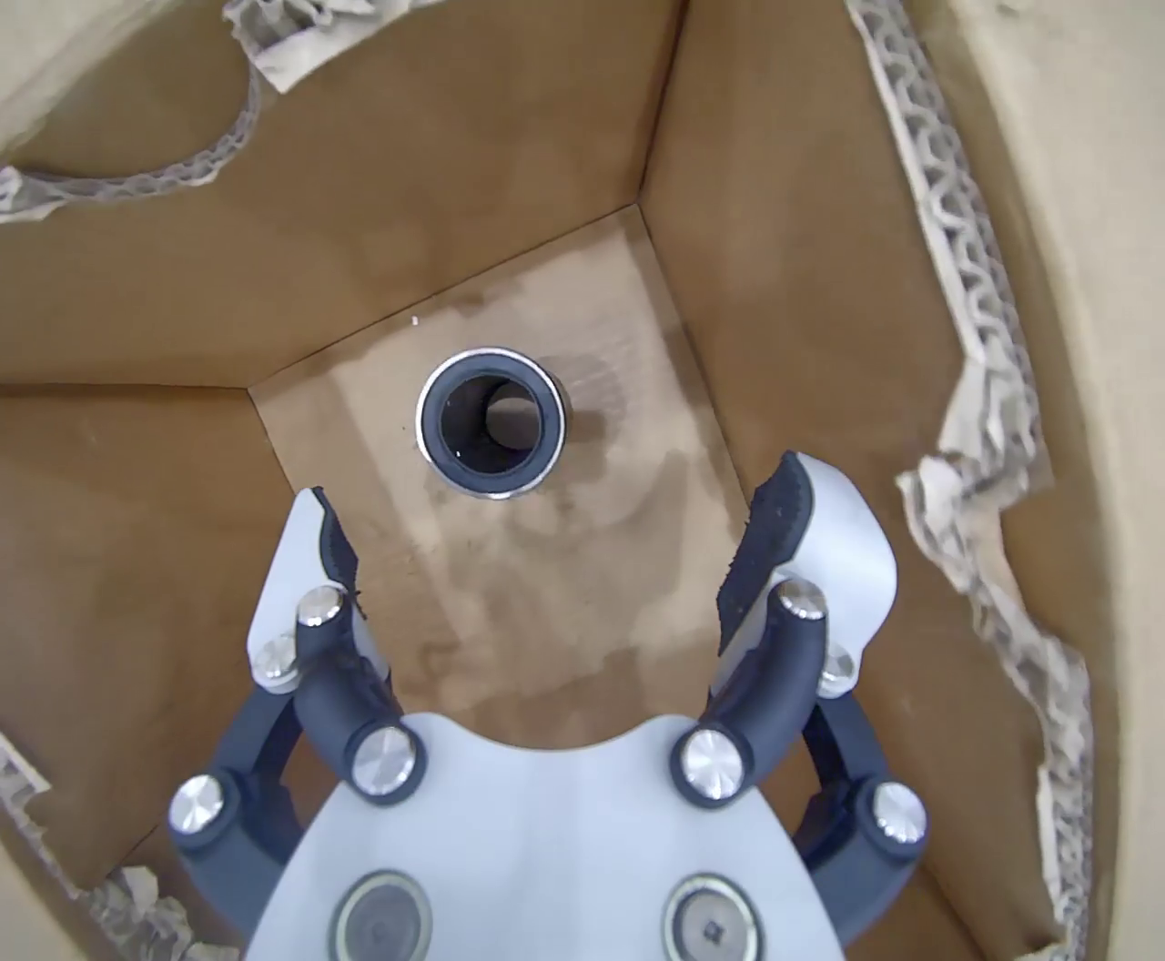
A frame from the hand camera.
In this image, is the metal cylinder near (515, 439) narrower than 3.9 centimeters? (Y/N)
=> N.
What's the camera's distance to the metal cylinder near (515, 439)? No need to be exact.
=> The depth is 0.22 meters.
